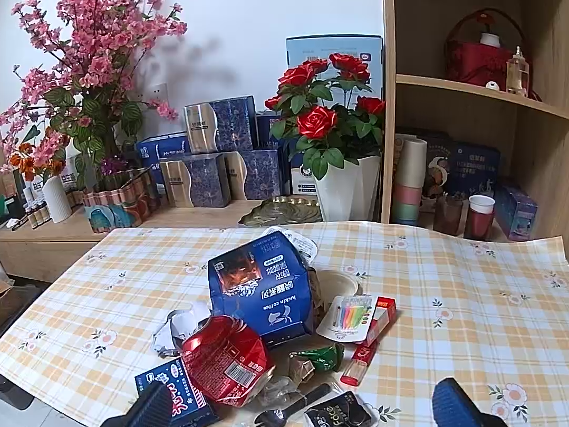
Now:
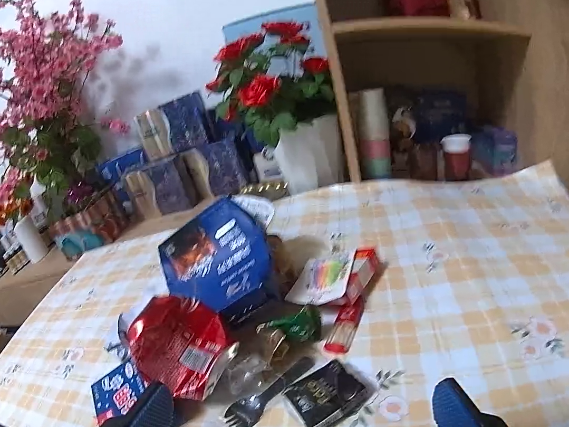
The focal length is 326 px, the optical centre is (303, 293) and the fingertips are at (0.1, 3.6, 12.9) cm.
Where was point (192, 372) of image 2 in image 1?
[235, 384]
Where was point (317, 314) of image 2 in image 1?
[340, 351]
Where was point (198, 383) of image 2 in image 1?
[240, 395]
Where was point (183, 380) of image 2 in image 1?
[226, 390]
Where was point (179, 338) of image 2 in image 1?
[226, 353]
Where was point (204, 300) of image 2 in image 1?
[249, 322]
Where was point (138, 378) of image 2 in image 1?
[184, 381]
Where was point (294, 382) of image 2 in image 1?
[315, 404]
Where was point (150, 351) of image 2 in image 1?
[201, 362]
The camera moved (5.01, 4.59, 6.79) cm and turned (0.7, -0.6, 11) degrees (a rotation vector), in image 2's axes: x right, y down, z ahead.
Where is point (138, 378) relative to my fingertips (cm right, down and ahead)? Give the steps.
Match in image 1: (184, 381)
Lens distortion: too large to triangulate
Depth ≈ 28.5 cm
Right of the camera ≈ -16.4 cm
Down from the camera ≈ 8.4 cm
From the fingertips = (right, down, depth) - fingertips = (-16.4, 8.4, 28.5) - (0.1, 3.6, 12.9) = (-16.5, 4.8, 15.6) cm
Is that point where the fingertips would close? no
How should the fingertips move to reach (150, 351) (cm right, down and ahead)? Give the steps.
Match in image 1: (201, 362)
Lens distortion: too large to triangulate
Depth ≈ 27.5 cm
Right of the camera ≈ -14.3 cm
Down from the camera ≈ 5.4 cm
From the fingertips = (right, down, depth) - fingertips = (-14.3, 5.4, 27.5) - (0.1, 3.6, 12.9) = (-14.4, 1.8, 14.6) cm
Is that point where the fingertips would close? no
